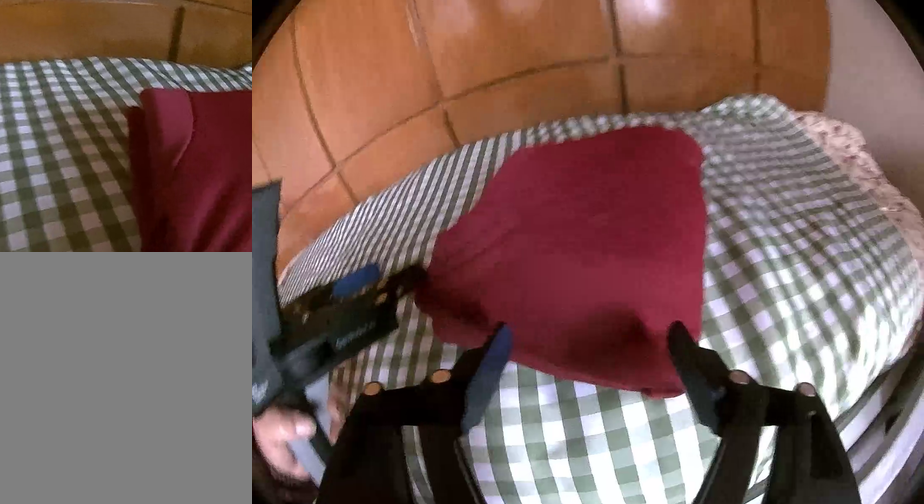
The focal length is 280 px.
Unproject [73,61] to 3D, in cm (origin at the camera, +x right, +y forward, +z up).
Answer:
(-9.0, 48.9, 11.7)

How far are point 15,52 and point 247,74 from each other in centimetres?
46.5

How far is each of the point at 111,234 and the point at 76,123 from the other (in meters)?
0.161

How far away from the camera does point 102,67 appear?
469 mm

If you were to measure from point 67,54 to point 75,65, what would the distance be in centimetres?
4.3

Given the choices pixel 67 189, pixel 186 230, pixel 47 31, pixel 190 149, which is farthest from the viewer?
pixel 47 31

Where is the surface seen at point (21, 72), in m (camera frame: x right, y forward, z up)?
(-0.161, 0.426, 0.090)

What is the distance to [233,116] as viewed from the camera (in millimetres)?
245

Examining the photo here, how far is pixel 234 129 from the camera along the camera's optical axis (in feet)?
0.744

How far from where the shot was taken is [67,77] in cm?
42.9

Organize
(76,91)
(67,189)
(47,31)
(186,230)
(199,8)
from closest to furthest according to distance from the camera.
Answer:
(186,230) < (67,189) < (76,91) < (47,31) < (199,8)

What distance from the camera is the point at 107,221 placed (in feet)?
0.692

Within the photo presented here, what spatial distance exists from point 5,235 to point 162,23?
48.8 cm

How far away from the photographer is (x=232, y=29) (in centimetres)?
61.3

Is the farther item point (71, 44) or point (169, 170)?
point (71, 44)

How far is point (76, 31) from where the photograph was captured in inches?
19.25

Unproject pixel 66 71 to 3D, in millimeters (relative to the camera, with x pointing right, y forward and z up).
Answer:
(-94, 450, 91)

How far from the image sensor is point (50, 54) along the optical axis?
0.491 metres

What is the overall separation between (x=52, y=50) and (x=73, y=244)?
0.385 meters

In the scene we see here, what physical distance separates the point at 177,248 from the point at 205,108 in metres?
0.150

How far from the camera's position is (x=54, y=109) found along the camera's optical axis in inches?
13.72

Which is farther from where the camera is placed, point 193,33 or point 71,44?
point 193,33
